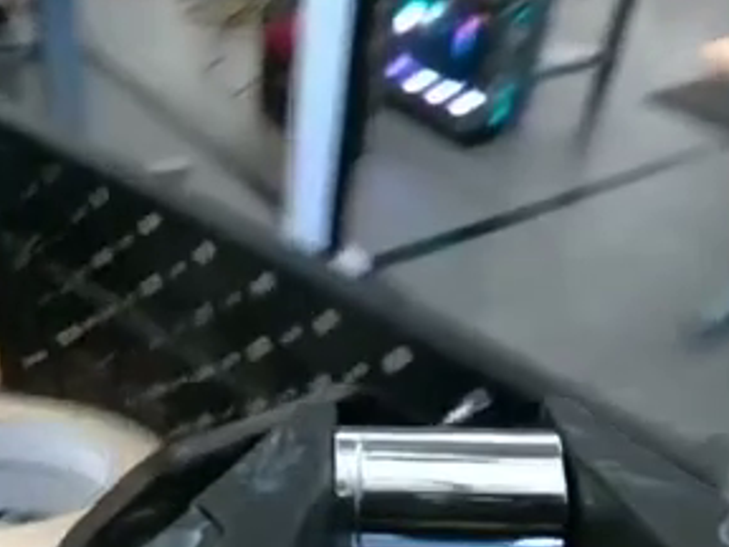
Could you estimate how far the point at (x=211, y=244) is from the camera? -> 26.6 cm
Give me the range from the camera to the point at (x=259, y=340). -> 26.3 cm
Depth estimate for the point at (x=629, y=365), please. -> 207.4 cm
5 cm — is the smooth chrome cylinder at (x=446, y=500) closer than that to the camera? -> no
